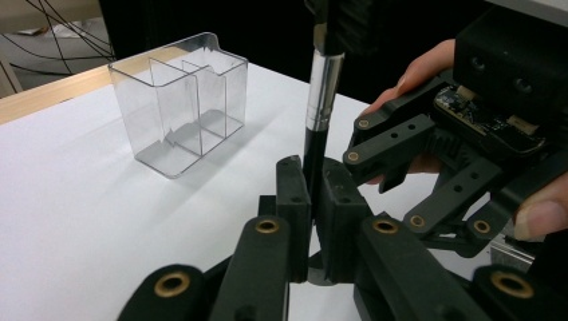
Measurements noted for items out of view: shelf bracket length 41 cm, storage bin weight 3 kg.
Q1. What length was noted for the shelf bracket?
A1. 41 cm

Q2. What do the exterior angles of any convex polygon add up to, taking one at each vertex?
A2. They always add up to 360 degrees.

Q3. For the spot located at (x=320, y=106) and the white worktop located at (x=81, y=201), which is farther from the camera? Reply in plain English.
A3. I'd go with the white worktop.

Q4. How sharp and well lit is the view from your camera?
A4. The view is fairly clear and adequately lit, though a little soft and grainy.

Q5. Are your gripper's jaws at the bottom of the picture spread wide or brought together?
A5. Brought together, nearly closed

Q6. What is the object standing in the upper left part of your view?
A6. A clear plastic divided container

